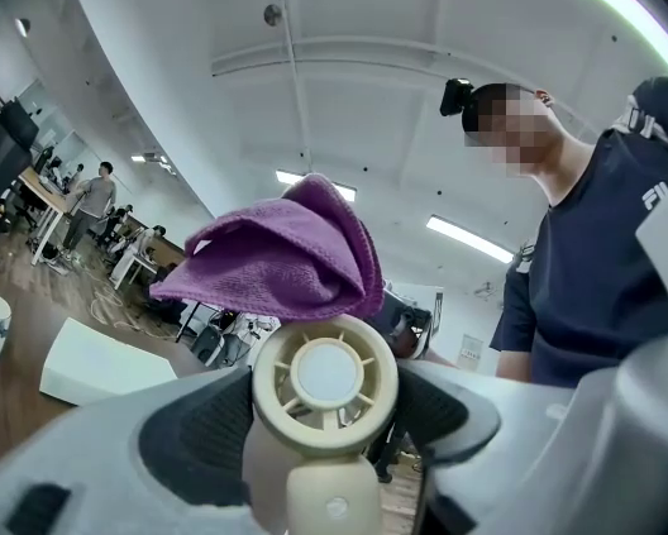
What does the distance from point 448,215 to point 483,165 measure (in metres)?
0.900

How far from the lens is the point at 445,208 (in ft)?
8.253

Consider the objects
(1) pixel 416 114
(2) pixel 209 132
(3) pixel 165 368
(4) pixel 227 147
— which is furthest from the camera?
(4) pixel 227 147

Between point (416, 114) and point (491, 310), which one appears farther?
point (491, 310)

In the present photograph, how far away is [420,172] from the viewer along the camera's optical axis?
7.502 feet

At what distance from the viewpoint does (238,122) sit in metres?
2.519

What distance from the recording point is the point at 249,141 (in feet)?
9.203

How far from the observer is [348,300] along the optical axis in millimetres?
95

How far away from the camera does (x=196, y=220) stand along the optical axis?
146.30 inches

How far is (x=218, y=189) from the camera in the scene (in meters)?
2.881

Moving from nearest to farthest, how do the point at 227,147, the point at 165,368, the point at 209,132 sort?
the point at 165,368, the point at 209,132, the point at 227,147

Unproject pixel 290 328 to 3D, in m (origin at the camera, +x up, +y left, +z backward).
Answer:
(-0.029, 0.021, -0.088)

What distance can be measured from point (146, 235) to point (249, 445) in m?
4.307

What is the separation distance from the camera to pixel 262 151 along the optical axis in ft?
9.567

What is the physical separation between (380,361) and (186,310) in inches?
151.01

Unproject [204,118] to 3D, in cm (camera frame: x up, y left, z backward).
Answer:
(220.7, 184.0, -201.5)

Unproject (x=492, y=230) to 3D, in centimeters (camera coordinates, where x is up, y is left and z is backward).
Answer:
(55.2, -236.0, -239.7)

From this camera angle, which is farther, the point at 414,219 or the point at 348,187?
the point at 414,219

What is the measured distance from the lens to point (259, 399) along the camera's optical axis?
0.066 m

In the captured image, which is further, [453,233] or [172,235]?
[172,235]

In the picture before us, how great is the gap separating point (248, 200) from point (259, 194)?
12.21 inches

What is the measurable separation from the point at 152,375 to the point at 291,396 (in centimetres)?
52.9

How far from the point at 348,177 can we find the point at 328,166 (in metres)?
0.371
